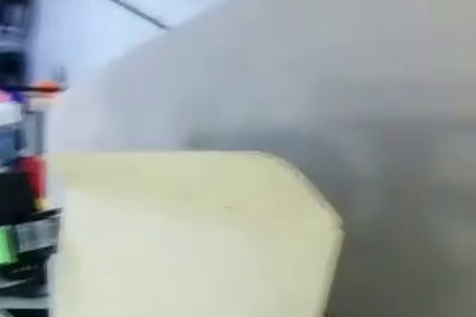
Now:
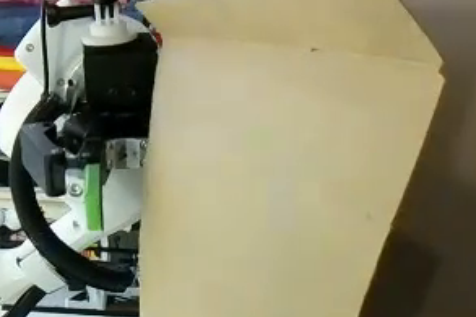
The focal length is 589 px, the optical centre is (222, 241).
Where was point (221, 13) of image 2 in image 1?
[93, 166]
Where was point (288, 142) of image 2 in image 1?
[166, 279]
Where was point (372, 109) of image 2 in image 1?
[229, 249]
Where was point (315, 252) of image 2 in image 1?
out of view
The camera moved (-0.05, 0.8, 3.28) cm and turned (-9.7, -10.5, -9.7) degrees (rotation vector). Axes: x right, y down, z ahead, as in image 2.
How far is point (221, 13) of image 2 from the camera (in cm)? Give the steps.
Match in image 1: (93, 166)
Lens distortion: too large to triangulate
Estimated depth ≈ 22.9 cm
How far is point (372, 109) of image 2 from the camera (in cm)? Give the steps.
Match in image 1: (229, 249)
Lens distortion: too large to triangulate
Estimated depth ≈ 13.6 cm
